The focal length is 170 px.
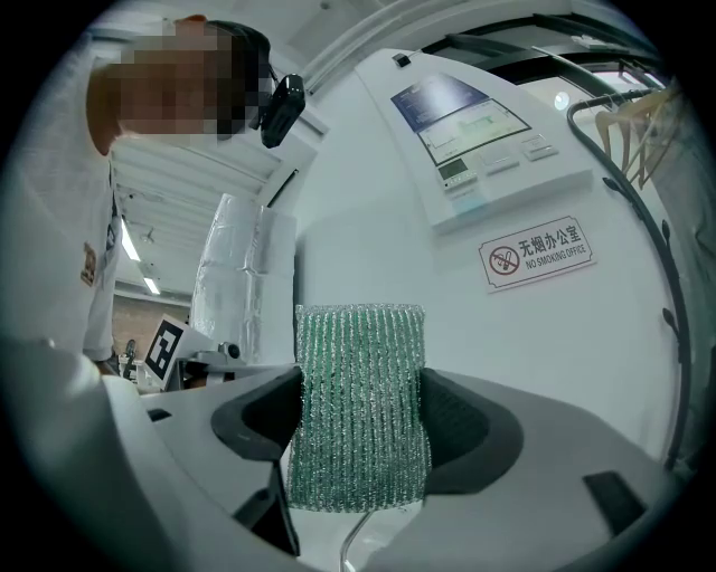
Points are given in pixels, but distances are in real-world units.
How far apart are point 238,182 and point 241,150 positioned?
0.389 meters

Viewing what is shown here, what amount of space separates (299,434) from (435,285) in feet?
1.293

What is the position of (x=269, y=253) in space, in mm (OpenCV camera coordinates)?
(-371, -137, 637)

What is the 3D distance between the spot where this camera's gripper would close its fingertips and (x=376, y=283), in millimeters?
402

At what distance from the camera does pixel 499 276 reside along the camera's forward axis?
0.298 meters

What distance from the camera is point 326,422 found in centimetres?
7.2

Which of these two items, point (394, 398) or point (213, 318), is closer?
point (394, 398)

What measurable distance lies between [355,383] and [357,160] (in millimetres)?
901

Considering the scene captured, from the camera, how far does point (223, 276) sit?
48.5 cm

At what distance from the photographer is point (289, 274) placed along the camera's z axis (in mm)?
678

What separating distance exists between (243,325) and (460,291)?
637 mm

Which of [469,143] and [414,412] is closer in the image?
[414,412]

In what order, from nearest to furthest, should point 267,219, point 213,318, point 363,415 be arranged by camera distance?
point 363,415, point 213,318, point 267,219

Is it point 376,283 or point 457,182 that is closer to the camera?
point 457,182

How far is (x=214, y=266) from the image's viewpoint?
0.471 m

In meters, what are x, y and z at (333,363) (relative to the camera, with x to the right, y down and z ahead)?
(-0.013, 0.040, 0.081)

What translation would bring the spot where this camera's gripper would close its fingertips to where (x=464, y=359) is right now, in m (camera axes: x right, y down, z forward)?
(0.232, 0.103, 0.204)

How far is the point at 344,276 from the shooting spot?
0.588 metres

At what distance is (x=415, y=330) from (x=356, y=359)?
3.9cm

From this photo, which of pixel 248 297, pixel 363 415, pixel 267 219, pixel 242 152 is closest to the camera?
pixel 363 415

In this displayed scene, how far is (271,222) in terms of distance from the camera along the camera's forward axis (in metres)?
0.679

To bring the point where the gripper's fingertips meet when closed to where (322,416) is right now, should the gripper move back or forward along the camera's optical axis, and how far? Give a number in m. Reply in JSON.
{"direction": "back", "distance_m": 0.034}

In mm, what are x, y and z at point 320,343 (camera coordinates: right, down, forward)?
(-21, 31, 87)

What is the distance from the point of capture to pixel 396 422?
0.073 m

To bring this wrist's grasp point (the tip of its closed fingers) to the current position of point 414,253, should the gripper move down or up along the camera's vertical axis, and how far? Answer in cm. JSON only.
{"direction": "up", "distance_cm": 14.4}

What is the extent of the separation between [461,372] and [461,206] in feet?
1.220

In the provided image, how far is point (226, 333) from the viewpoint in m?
0.439
